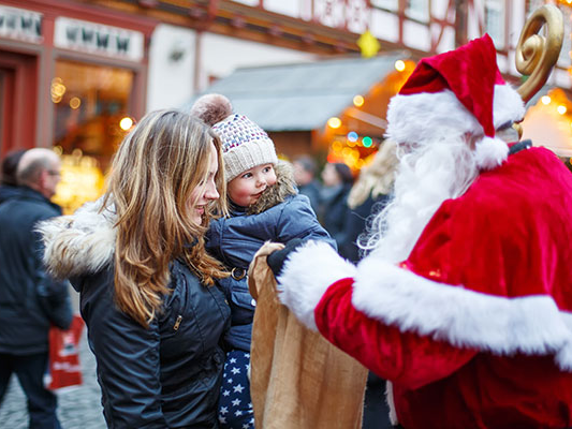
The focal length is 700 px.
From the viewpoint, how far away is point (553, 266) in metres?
1.71

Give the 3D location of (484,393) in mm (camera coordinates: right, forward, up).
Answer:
(504, 1760, -453)

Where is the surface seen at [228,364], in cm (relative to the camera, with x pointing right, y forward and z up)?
(-19, 231, -50)

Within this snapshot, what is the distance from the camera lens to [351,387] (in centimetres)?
215

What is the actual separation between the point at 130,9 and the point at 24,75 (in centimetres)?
201

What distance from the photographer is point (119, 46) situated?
10.7 meters

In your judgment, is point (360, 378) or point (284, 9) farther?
point (284, 9)

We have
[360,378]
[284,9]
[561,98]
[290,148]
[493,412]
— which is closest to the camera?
[493,412]

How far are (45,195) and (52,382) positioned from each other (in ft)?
3.76

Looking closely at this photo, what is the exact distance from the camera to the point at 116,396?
1.90 metres

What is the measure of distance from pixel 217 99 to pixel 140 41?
345 inches

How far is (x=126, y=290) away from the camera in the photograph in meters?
1.88

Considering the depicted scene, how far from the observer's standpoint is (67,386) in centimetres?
439

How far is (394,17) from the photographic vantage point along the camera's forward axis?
14832 millimetres

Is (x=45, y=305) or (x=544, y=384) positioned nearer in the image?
(x=544, y=384)

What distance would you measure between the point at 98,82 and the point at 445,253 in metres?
9.84

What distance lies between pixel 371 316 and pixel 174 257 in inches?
25.5

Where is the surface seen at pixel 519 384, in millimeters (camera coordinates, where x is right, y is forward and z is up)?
(589, 1745, -428)

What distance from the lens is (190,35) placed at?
11762 millimetres

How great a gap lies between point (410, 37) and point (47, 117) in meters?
8.50

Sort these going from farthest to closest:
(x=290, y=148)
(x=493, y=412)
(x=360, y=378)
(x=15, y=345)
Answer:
1. (x=290, y=148)
2. (x=15, y=345)
3. (x=360, y=378)
4. (x=493, y=412)

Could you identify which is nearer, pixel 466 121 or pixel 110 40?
pixel 466 121

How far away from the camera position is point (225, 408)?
7.32ft
